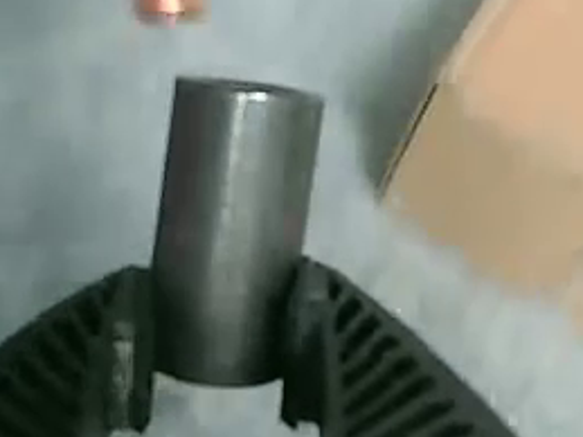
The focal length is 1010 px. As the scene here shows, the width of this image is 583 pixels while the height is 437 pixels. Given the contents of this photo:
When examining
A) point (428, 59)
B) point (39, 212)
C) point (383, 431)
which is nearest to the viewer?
point (383, 431)

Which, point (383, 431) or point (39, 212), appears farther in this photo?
point (39, 212)

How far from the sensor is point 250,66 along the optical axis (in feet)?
1.049

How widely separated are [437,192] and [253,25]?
0.093 metres

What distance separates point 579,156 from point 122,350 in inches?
9.82

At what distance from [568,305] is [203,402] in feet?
0.349

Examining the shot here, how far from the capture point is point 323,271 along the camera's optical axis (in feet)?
0.417

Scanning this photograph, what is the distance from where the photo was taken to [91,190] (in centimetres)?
27.2

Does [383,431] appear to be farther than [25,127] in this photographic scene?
No

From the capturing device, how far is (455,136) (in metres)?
0.264

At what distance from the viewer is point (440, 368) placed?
10.7 centimetres

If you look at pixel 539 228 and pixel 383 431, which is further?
pixel 539 228

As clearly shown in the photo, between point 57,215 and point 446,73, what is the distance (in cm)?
10.7

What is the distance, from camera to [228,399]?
24.5 centimetres

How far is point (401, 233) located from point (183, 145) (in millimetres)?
175

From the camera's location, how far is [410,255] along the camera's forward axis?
0.946 feet

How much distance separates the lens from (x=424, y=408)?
103 millimetres

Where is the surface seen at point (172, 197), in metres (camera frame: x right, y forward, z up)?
(-0.015, 0.125, 0.003)

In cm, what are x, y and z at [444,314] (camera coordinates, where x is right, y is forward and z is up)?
(4.1, 27.9, -2.5)

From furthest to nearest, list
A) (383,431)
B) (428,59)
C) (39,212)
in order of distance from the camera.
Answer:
1. (428,59)
2. (39,212)
3. (383,431)

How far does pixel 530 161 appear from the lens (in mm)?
257

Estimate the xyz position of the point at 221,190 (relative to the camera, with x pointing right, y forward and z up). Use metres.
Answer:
(-0.008, 0.121, 0.003)

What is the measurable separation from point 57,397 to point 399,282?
0.609 feet
